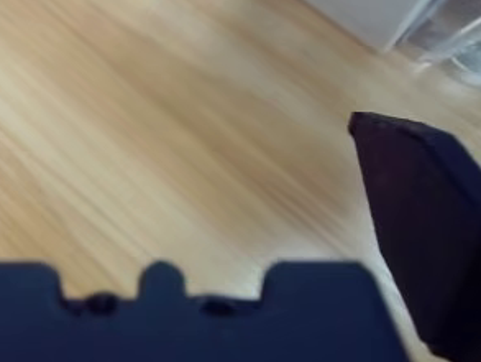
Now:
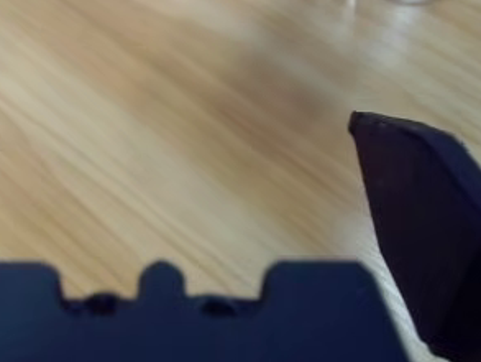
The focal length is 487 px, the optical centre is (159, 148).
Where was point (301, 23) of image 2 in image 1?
[352, 91]
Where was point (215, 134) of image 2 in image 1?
[247, 204]
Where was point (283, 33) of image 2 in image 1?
[330, 100]
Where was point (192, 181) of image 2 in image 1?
[219, 252]
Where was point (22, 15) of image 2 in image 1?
[33, 47]
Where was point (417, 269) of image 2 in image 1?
on the gripper
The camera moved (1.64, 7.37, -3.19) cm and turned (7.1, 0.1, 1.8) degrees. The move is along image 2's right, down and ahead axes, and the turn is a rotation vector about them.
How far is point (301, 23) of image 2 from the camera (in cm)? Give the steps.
In image 1: (352, 91)
Lens distortion: small
Corrected for the turn = (352, 91) rotated by (-7.1, -0.1, -1.8) degrees = (349, 146)
Disparity in y = 146 - 23 = 123 px
Pixels from centre = 146 - 148 = -2 px
Depth = (focal length · move down - pixels from centre · move ahead) / disparity = (487 · 7.37 - (-2) · (-3.19)) / 123 = (3589.19 - 6.38) / 123 = 3582.81 / 123 = 29.1 cm
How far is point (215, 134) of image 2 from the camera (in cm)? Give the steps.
In image 1: (247, 204)
Lens distortion: small
Corrected for the turn = (247, 204) rotated by (-7.1, -0.1, -1.8) degrees = (251, 263)
Disparity in y = 263 - 134 = 129 px
Pixels from centre = 263 - 148 = 115 px
Depth = (focal length · move down - pixels from centre · move ahead) / disparity = (487 · 7.37 - 115 · (-3.19)) / 129 = (3589.19 - (-366.85)) / 129 = 3956.04 / 129 = 30.7 cm
